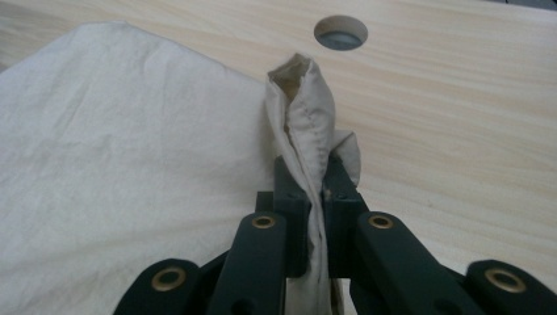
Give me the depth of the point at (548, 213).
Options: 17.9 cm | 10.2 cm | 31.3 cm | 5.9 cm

17.9 cm

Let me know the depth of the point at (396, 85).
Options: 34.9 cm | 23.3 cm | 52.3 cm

23.3 cm

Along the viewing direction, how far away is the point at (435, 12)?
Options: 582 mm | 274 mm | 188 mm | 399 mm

274 mm

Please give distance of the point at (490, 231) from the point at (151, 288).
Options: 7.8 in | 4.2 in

7.8 in

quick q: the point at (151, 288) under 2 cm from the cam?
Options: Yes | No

No

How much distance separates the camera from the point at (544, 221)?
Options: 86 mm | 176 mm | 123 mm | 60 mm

176 mm

